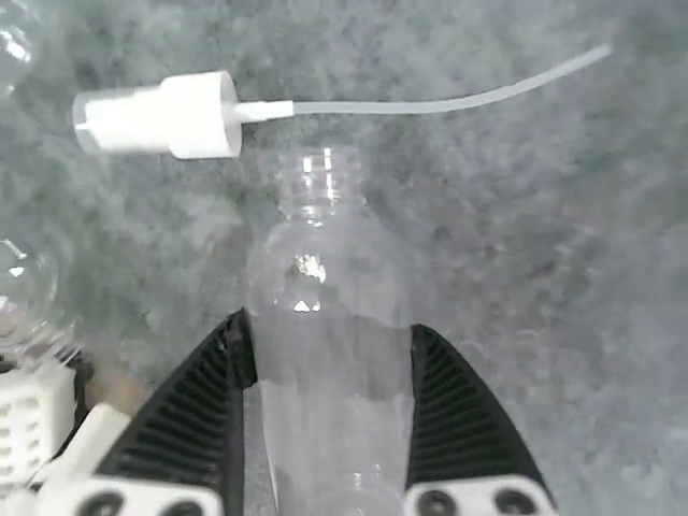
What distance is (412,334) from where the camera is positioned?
130mm

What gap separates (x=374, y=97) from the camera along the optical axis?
0.148 metres

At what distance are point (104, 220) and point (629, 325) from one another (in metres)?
0.187

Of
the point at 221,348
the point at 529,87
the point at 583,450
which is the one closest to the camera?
the point at 221,348

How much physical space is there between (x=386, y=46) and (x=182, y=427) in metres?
0.115

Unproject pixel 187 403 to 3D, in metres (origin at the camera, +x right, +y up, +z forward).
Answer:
(-0.034, -0.029, 0.099)

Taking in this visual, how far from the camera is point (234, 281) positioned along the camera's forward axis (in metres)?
0.168

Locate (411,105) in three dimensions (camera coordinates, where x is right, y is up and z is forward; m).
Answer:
(0.018, 0.047, 0.149)

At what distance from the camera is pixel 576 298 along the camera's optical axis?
17.4 centimetres

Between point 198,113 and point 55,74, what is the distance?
0.051 meters

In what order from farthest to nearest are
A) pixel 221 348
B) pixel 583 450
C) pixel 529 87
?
pixel 583 450, pixel 529 87, pixel 221 348

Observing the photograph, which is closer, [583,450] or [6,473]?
[6,473]

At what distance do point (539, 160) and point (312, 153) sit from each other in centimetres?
7.3

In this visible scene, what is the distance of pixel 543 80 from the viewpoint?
0.484 ft

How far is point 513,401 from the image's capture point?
7.52 inches

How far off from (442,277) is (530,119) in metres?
0.058

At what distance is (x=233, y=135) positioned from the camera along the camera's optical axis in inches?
5.43

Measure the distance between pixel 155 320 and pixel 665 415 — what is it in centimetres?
20.1

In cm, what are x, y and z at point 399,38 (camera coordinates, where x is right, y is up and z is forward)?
(1.3, 6.5, 14.2)

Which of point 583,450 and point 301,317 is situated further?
point 583,450

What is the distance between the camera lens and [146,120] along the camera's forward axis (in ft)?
0.431

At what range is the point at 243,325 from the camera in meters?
0.131

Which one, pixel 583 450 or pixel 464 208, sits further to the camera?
pixel 583 450
